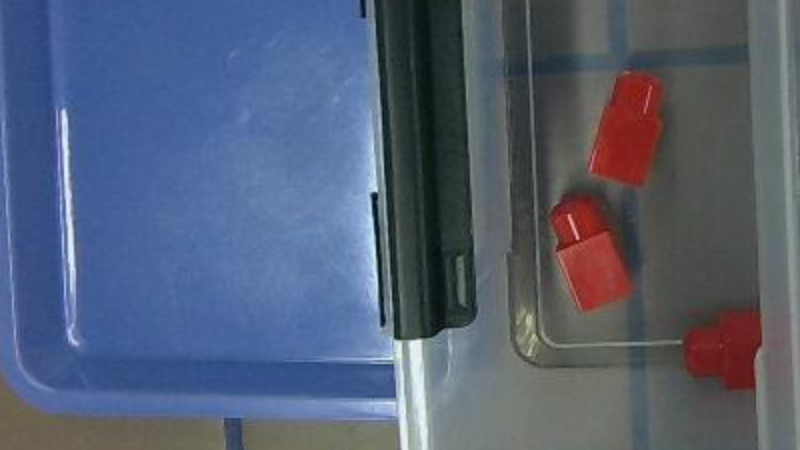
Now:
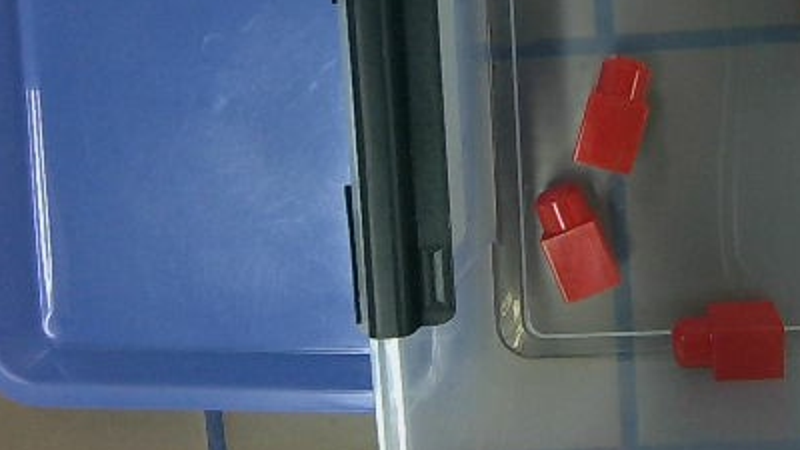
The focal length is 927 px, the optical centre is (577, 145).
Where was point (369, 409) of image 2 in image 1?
[386, 415]
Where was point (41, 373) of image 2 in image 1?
[64, 380]
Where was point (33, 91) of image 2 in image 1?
[62, 105]
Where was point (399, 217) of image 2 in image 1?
[423, 222]
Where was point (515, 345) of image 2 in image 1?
[529, 354]
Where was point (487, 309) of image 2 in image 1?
[502, 318]
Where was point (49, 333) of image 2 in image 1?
[73, 341]
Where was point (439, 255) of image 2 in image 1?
[461, 259]
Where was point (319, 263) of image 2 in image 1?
[338, 273]
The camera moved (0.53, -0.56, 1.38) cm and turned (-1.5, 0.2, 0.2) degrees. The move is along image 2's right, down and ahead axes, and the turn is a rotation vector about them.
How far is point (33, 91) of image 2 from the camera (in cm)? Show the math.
In image 1: (62, 105)
Lens distortion: small
With the camera's turn undone = (62, 105) rotated by (1.5, -0.2, -0.2) degrees = (57, 82)
Parallax in x = 57 - 33 = 24 px
Pixels from centre = 57 - 577 = -520 px
Depth = (focal length * move right - pixels from centre * move ahead) / parallax = (927 * 0.53 - (-520) * 1.38) / 24 = (491.31 - (-717.6)) / 24 = 1208.91 / 24 = 50.4 cm
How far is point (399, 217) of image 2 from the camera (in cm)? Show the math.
In image 1: (423, 222)
Lens distortion: small
With the camera's turn undone = (423, 222) rotated by (1.5, -0.2, -0.2) degrees = (420, 198)
Parallax in x = 420 - 399 = 21 px
Pixels from centre = 420 - 577 = -157 px
Depth = (focal length * move right - pixels from centre * move ahead) / parallax = (927 * 0.53 - (-157) * 1.38) / 21 = (491.31 - (-216.66)) / 21 = 707.97 / 21 = 33.7 cm
